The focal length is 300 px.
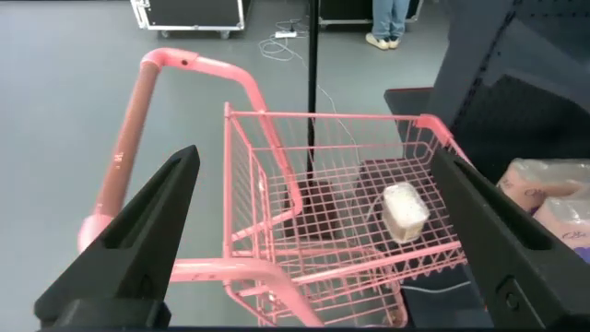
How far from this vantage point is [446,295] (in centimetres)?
95.8

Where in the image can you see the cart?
(276, 184)

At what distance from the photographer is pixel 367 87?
1996 mm

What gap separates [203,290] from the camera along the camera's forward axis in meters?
1.108

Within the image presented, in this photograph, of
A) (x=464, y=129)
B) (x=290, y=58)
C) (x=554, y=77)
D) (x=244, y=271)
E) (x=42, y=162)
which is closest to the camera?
(x=244, y=271)

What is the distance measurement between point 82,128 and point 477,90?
1.938 metres

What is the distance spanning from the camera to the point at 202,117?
181.3cm

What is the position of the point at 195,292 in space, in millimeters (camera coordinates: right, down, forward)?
(-354, 449, 1103)

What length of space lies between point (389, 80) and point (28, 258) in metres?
2.159

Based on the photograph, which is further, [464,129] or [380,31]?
[380,31]

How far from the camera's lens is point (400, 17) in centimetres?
217.8

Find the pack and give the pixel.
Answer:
[404,211]

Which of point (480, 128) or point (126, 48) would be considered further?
point (126, 48)

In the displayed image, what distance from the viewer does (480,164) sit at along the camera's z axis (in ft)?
2.392

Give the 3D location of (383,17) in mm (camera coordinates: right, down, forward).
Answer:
(654, -1107, 2157)

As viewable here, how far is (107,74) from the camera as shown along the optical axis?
2.052m

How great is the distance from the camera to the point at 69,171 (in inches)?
60.04

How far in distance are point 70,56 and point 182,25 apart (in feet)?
2.718

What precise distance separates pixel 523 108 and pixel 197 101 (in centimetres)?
170.6
